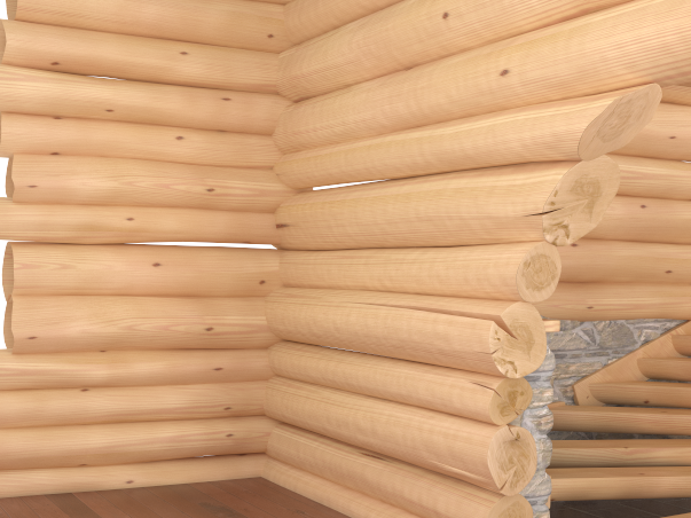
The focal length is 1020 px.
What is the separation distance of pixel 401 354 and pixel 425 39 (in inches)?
82.6

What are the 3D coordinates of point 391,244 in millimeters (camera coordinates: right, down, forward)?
(327, -100, 7336)

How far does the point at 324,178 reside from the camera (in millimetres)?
8075

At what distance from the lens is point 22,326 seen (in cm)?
762

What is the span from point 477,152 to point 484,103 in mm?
296

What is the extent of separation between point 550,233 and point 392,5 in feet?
7.90

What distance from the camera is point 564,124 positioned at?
5544 mm

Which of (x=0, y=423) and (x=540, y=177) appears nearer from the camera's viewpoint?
(x=540, y=177)

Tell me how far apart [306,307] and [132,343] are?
145 centimetres

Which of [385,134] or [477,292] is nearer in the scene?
[477,292]

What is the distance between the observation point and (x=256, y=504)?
7.61m

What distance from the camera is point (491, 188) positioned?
6.23 meters

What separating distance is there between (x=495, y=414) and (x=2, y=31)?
4.78 metres

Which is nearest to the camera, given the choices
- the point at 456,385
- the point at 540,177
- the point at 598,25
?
the point at 598,25

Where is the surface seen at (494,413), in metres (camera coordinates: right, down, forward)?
(0.88, 0.92, 6.03)

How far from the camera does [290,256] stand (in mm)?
8651

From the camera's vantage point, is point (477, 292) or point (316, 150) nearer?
point (477, 292)

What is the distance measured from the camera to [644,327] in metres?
8.49

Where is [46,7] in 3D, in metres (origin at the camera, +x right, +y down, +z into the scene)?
(-2.26, -1.90, 7.71)

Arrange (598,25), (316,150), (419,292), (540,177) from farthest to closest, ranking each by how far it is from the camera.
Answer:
(316,150)
(419,292)
(540,177)
(598,25)

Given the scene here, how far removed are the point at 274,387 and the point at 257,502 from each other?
118 centimetres

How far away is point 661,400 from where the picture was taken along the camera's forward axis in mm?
7993

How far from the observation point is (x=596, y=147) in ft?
18.2
